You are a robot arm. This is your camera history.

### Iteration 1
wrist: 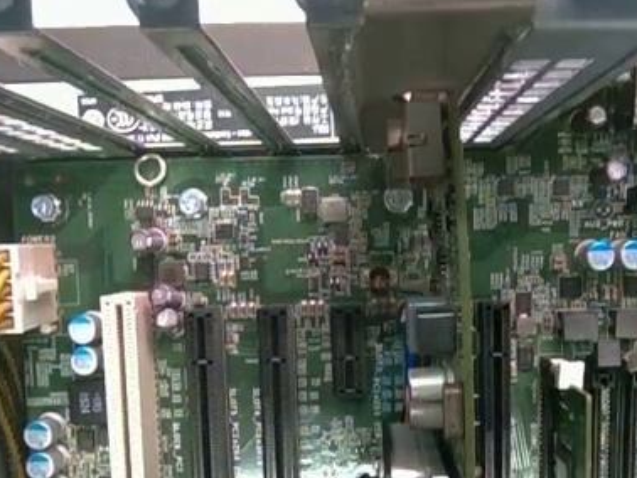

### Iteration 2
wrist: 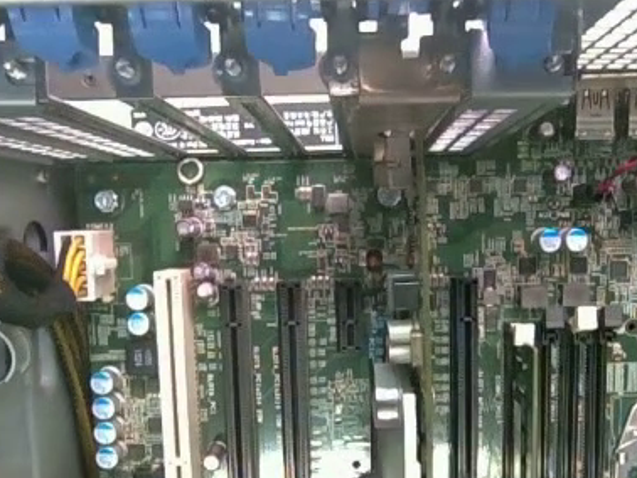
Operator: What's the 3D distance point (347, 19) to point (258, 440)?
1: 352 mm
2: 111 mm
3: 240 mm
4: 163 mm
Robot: 4
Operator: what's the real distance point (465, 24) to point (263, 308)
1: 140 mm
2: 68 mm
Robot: 1
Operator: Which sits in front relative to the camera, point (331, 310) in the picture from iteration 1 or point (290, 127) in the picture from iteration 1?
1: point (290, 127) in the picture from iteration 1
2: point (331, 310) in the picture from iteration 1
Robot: 1
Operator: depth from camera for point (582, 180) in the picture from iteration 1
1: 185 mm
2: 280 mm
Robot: 1
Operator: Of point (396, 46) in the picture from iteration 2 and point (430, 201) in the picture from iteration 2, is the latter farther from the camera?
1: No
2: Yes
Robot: 2
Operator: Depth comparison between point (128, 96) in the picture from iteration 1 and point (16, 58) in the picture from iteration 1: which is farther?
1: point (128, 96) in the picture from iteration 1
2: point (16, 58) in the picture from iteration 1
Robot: 1
